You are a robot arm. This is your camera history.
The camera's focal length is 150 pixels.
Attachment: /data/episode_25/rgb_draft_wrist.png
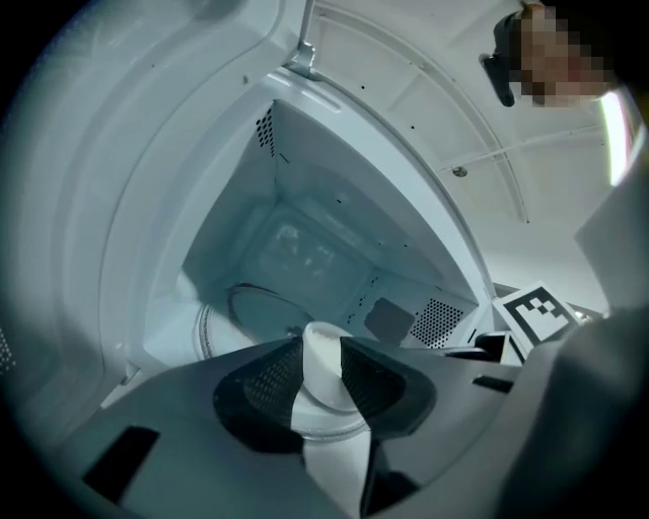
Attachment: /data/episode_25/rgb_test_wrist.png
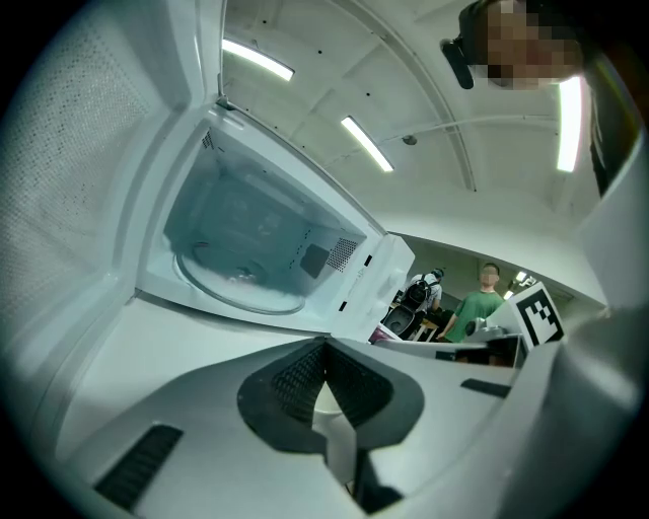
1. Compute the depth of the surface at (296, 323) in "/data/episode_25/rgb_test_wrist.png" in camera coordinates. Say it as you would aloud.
Twenty-five centimetres
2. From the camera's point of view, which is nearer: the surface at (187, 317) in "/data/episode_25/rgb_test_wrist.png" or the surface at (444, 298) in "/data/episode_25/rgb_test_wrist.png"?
The surface at (187, 317) in "/data/episode_25/rgb_test_wrist.png"
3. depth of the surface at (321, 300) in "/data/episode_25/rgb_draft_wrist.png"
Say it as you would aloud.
Thirty-five centimetres
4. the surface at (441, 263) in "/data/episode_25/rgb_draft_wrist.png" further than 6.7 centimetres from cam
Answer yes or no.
Yes
